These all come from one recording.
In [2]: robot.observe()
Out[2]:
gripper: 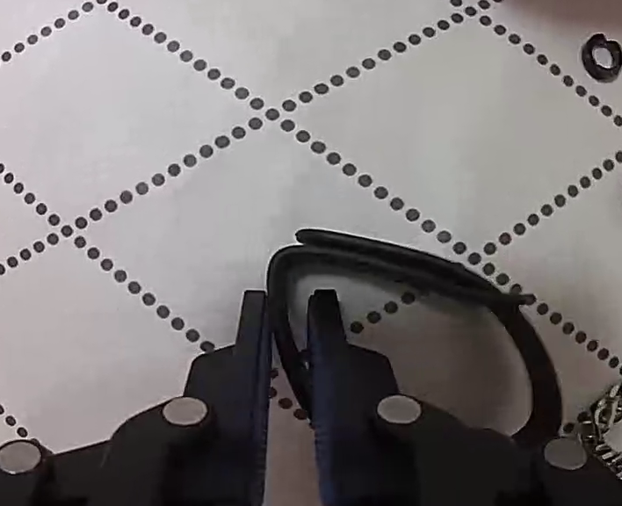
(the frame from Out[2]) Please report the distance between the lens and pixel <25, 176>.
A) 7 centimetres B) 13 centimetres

B) 13 centimetres

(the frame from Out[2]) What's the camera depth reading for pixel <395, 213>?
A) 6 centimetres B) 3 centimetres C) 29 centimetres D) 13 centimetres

D) 13 centimetres

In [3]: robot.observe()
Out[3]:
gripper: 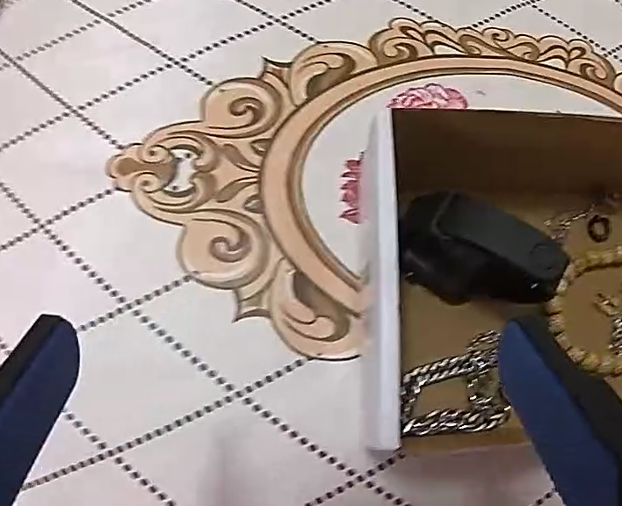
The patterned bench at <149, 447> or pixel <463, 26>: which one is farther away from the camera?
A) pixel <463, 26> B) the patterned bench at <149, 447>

A) pixel <463, 26>

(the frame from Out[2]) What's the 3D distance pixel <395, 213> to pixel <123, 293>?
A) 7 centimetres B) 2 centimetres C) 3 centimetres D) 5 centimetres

A) 7 centimetres

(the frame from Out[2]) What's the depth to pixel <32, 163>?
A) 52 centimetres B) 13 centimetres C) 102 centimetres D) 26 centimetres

B) 13 centimetres

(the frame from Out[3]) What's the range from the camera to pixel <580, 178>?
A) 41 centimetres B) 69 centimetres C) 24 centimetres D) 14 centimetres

C) 24 centimetres

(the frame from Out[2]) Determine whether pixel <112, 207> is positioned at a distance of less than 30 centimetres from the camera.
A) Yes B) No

A) Yes

